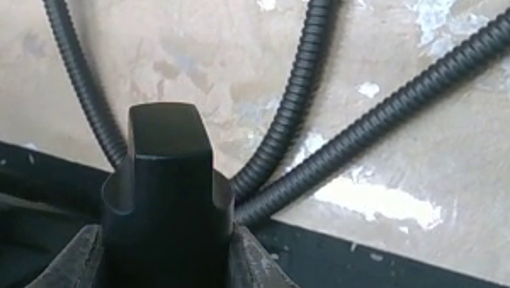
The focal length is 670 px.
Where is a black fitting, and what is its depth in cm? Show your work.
Pixel: (167, 220)
Edge pixels: (106, 259), (226, 259)
Apparent size = 226 - 106 = 120 px
Real size: about 2.3 cm
Distance = focal length * real size / apparent size = 670 * 2.3 / 120 = 12.8 cm
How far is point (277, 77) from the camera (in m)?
0.33
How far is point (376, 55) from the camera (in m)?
0.30
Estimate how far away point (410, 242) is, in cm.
29.7
